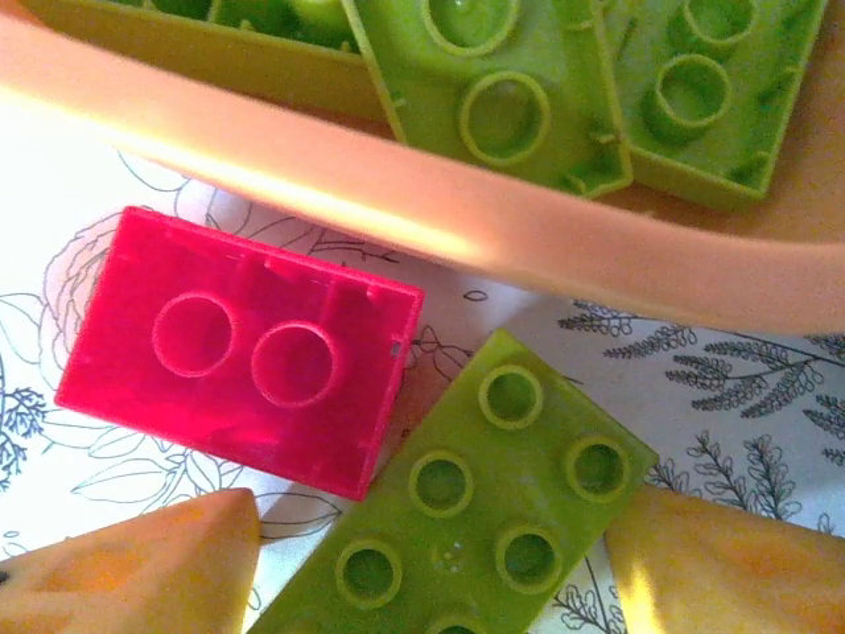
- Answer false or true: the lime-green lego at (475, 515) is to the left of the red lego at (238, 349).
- false
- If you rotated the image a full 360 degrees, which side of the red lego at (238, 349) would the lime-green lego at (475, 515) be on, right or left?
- right
